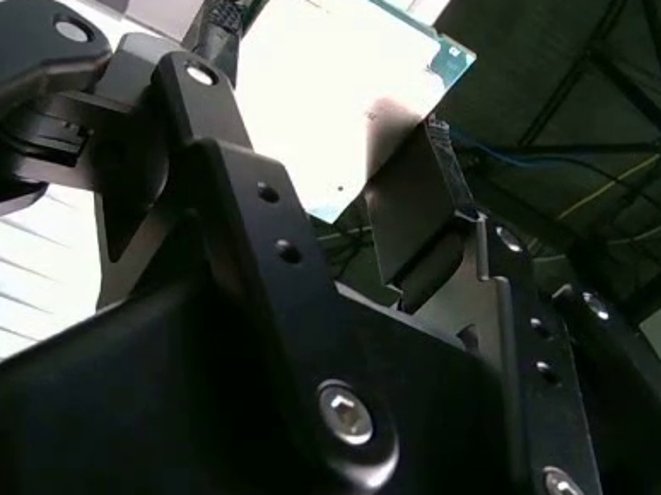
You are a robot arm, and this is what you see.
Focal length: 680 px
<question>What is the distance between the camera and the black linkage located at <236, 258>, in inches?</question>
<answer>3.1 in.</answer>
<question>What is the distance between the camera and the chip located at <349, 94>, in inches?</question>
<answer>5.8 in.</answer>
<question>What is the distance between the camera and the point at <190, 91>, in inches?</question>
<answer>4.1 in.</answer>
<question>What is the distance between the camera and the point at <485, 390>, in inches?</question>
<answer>3.8 in.</answer>
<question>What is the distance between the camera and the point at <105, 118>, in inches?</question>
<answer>4.1 in.</answer>
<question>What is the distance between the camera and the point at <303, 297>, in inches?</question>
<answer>3.1 in.</answer>
